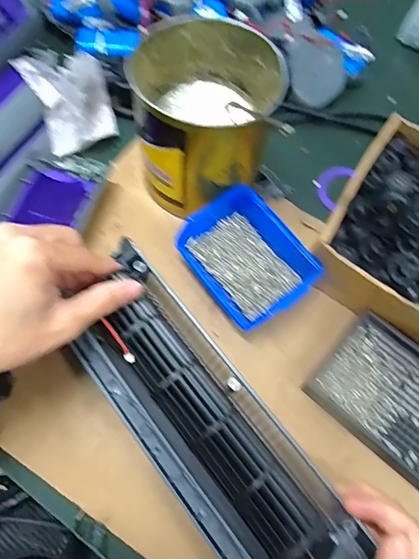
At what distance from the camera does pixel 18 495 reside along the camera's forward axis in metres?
0.327

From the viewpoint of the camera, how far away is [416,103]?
0.466 m

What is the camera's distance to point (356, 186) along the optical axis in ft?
1.112

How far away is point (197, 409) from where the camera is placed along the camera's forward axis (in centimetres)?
27.1

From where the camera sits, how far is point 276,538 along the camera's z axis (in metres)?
0.259

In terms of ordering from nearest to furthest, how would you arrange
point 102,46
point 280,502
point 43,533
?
point 280,502 < point 43,533 < point 102,46

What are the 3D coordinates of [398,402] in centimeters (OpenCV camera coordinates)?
(15.5, 10.1, 32.6)

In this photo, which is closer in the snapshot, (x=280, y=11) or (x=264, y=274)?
(x=264, y=274)

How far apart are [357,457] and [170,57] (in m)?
0.379

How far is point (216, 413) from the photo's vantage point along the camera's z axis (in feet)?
0.893

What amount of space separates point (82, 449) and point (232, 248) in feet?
0.696

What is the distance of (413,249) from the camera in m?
0.321

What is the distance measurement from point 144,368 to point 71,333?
0.187 feet

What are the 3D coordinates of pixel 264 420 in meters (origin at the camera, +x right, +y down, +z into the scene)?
(0.041, 0.106, 0.300)

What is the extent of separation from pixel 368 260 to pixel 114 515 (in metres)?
0.280

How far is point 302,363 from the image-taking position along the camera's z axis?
0.347m

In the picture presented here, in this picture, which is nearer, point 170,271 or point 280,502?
point 280,502

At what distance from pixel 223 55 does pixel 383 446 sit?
1.176 feet

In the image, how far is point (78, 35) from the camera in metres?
0.457

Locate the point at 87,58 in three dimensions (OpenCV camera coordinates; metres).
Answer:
(-0.120, -0.215, 0.388)

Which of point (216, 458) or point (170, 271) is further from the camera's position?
point (170, 271)

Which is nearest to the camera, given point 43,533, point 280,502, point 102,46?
point 280,502

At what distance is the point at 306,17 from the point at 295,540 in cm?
52.7
